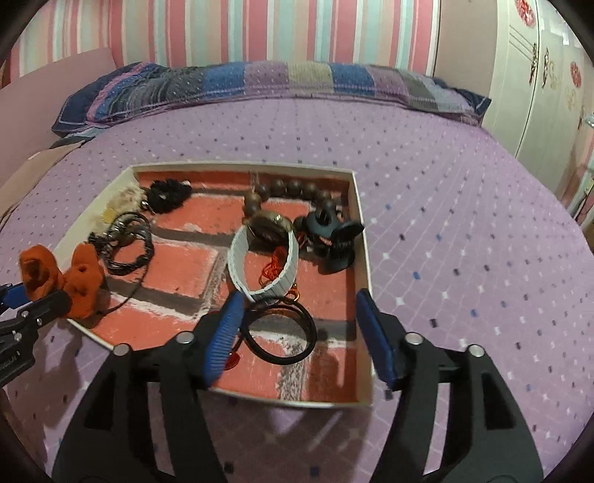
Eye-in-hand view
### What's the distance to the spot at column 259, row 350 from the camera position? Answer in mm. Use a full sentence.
In camera coordinates, the spot at column 259, row 350 has a depth of 145 mm.

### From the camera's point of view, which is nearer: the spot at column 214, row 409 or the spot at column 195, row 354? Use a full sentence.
Comparing the spot at column 214, row 409 with the spot at column 195, row 354, the nearer to the camera is the spot at column 195, row 354.

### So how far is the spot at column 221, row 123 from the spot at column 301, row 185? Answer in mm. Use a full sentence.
The spot at column 301, row 185 lies at a distance from the spot at column 221, row 123 of about 371 mm.

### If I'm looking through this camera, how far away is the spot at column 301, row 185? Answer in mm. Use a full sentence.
From the lens, the spot at column 301, row 185 is about 266 mm away.

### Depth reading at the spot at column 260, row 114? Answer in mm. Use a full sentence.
By my estimate, the spot at column 260, row 114 is 548 mm from the camera.

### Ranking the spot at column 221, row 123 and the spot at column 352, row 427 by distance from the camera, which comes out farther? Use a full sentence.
Between the spot at column 221, row 123 and the spot at column 352, row 427, the one lying at greater depth is the spot at column 221, row 123.

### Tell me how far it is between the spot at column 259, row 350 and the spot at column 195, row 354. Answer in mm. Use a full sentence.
Measured in 3D, the distance from the spot at column 259, row 350 to the spot at column 195, row 354 is 88 mm.

